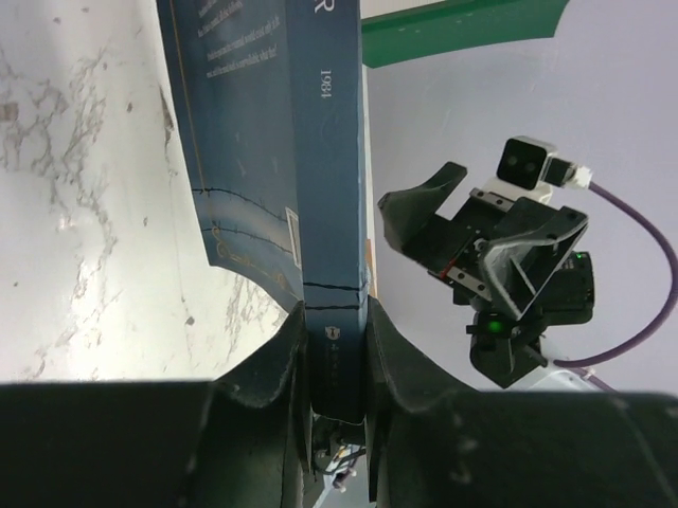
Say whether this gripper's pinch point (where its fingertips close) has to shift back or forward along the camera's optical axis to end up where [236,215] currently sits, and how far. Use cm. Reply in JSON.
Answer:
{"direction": "forward", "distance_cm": 3.1}

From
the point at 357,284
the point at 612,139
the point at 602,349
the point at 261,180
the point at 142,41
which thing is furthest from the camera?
the point at 602,349

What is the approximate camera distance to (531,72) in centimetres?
72.1

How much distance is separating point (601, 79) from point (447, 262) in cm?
56.2

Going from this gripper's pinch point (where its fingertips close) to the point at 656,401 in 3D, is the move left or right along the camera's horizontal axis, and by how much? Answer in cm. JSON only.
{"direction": "right", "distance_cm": 2.7}

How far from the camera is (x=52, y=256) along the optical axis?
0.234 m

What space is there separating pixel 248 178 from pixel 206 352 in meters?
0.239

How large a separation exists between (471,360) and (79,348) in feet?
1.188

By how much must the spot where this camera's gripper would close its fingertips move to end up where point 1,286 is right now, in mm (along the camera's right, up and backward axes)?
(-174, 3, -61)

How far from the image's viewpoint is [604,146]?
0.703m

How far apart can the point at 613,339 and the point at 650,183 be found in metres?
0.279

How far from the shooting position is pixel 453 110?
771 millimetres

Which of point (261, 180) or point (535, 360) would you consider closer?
point (261, 180)

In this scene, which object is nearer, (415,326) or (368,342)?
(368,342)

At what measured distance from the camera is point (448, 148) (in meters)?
0.785

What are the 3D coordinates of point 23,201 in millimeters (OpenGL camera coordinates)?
(-172, 29, -220)

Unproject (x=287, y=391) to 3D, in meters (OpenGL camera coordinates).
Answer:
(-0.010, -0.023, -0.071)

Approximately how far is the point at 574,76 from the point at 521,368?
0.542m

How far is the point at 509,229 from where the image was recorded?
345 millimetres

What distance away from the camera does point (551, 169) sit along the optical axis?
0.372 metres

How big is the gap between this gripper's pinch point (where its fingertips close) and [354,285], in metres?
0.049

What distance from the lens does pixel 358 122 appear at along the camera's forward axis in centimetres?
8.9

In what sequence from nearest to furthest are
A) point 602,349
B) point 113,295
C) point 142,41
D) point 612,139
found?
point 113,295
point 142,41
point 612,139
point 602,349

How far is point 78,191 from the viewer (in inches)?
9.77

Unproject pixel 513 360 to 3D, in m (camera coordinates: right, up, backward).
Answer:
(0.174, -0.109, -0.429)

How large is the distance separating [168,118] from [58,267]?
140 mm

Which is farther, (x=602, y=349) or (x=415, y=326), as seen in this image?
(x=415, y=326)
